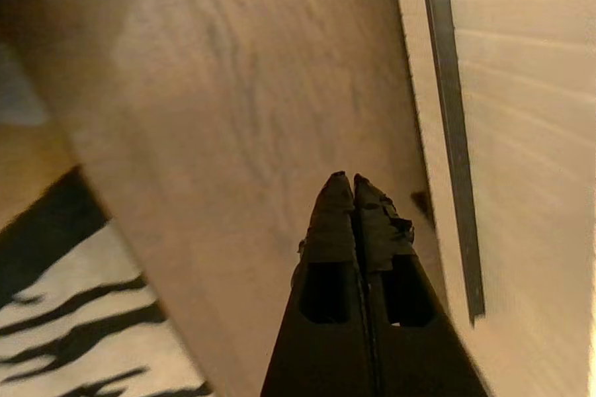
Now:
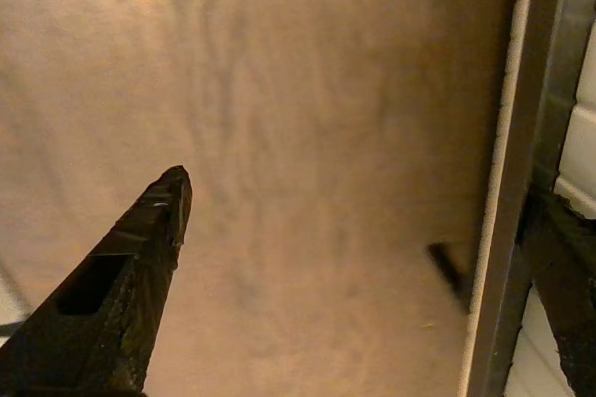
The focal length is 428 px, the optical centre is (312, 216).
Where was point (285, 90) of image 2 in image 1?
[288, 94]
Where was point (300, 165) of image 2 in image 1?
[307, 143]
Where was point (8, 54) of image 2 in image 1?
[125, 99]
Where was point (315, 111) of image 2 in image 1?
[309, 105]
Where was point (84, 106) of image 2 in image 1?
[168, 124]
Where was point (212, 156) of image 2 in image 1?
[249, 145]
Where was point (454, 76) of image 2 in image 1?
[396, 67]
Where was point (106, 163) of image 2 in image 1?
[184, 159]
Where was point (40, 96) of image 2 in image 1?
[143, 122]
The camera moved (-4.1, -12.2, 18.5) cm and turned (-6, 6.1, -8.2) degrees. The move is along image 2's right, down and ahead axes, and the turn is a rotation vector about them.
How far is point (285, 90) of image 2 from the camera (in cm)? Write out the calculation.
Match in image 1: (288, 94)
Lens distortion: small
With the camera's turn undone = (288, 94) rotated by (6, -6.1, 8.2) degrees = (262, 37)
Parallax in y = 37 - 90 = -53 px
Pixels from centre = 37 - 216 = -179 px
Depth = (focal length × move down - pixels from centre × move ahead) / parallax = (428 × (-12.2) - (-179) × 18.5) / (-53) = (-5221.6 - (-3311.5)) / (-53) = -1910.1 / (-53) = 36.0 cm
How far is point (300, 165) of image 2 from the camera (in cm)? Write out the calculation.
Match in image 1: (307, 143)
Lens distortion: small
With the camera's turn undone = (307, 143) rotated by (6, -6.1, 8.2) degrees = (275, 92)
Parallax in y = 92 - 165 = -73 px
Pixels from centre = 92 - 216 = -124 px
Depth = (focal length × move down - pixels from centre × move ahead) / parallax = (428 × (-12.2) - (-124) × 18.5) / (-73) = (-5221.6 - (-2294)) / (-73) = -2927.6 / (-73) = 40.1 cm
